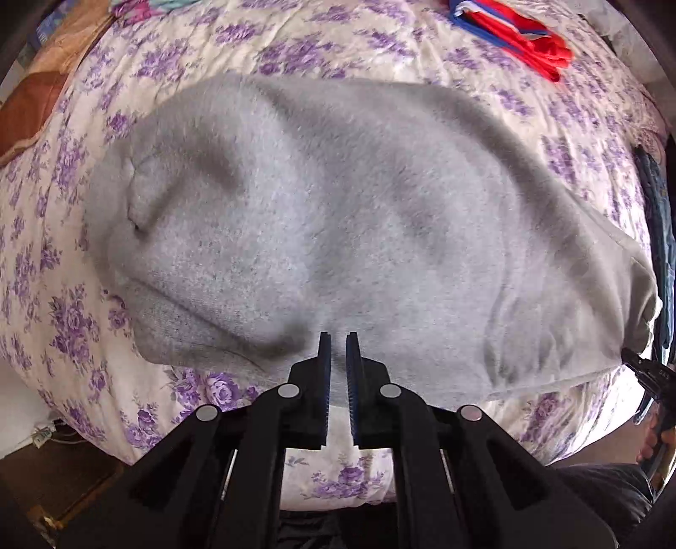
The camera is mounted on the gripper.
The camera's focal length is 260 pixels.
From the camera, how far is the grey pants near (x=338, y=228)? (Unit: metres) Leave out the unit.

0.140

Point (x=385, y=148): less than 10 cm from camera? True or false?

false

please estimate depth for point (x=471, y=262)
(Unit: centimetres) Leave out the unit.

15.3

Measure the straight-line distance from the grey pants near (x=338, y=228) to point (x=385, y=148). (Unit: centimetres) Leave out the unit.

5.8

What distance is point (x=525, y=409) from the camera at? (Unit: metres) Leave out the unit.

0.172

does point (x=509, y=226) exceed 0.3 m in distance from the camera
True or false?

false

